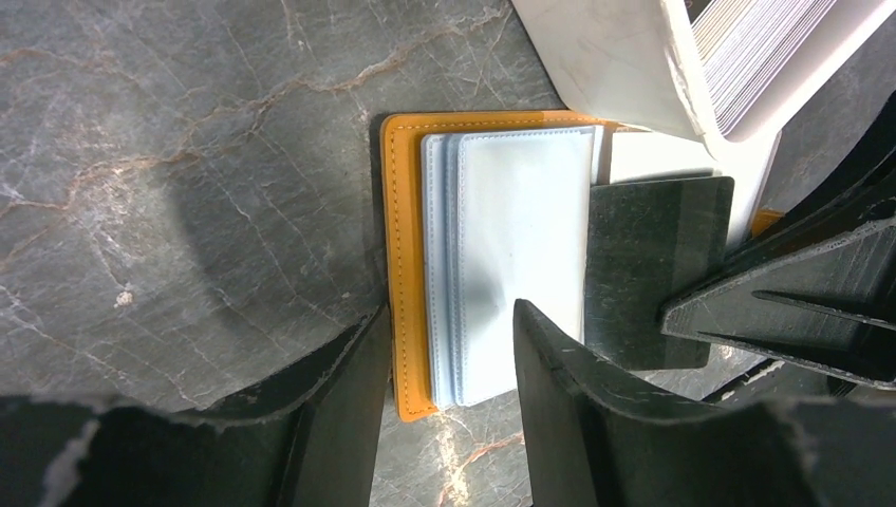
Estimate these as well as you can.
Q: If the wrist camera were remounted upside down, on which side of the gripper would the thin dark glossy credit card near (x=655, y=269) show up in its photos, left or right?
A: left
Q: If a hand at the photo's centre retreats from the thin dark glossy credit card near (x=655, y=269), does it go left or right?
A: left
